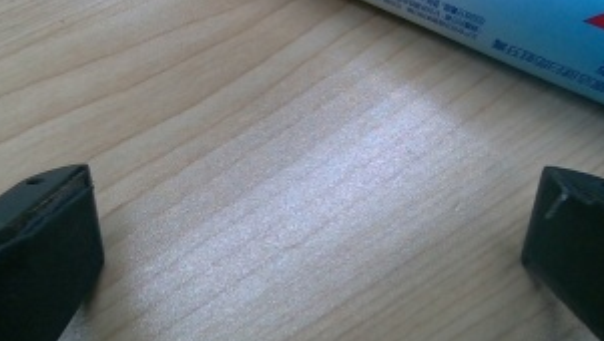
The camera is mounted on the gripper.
Quick one: depth of the point at [289, 331]? Tell me briefly. -> Looks like 3.6 inches.
How much distance separates the camera from the point at [394, 293]? Answer in a sentence. -> It's roughly 3.8 inches from the lens.
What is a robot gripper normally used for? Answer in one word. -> Grasping
Guess how far the point at [562, 9] is from the lens. Answer in a sentence. -> I'd say 4.0 inches.
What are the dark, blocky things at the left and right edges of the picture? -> The gripper's fingers
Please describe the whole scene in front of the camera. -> A pale wood-grain surface fills most of the view, with a bright patch of light in the middle. Dark gripper fingers show at the left and right edges. Part of a light blue printed item is at the top right.
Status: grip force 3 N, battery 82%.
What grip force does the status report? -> 3 N
